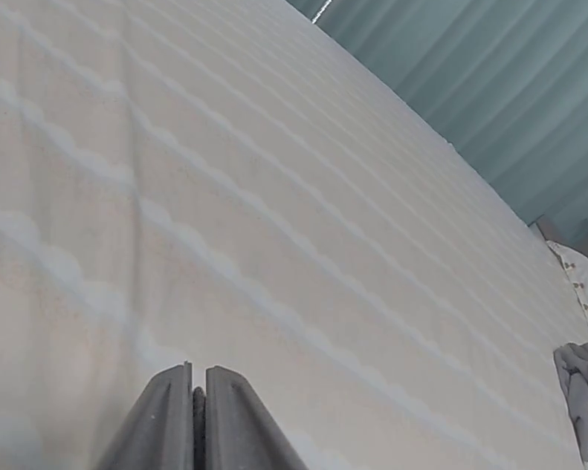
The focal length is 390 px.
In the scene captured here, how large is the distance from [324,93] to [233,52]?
0.21 metres

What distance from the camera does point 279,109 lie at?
1.530 feet

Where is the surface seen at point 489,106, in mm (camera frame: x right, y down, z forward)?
(809, -488, 1473)

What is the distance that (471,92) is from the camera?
145.3cm

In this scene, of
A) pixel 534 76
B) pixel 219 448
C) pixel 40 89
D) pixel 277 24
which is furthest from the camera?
pixel 534 76

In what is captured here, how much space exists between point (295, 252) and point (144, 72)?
214 mm

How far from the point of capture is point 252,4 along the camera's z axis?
30.07 inches

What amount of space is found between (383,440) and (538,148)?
1.69 m

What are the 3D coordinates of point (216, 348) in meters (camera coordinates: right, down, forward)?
(-0.041, 0.064, 0.211)

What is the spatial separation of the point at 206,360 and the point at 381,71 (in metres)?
1.50

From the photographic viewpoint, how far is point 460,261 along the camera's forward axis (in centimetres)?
57.3

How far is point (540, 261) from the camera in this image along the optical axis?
1.08 meters

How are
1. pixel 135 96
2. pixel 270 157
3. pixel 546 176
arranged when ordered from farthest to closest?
pixel 546 176
pixel 270 157
pixel 135 96

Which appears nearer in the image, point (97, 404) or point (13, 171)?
point (97, 404)

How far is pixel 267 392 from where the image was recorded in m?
0.22

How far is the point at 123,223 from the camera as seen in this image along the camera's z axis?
0.690 feet

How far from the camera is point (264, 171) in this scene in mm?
351

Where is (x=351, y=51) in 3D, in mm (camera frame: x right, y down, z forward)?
(254, -716, 1446)

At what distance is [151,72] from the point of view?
12.83 inches

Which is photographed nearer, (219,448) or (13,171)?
(219,448)

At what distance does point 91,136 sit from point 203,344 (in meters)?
0.16

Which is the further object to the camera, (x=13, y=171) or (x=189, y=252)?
(x=189, y=252)
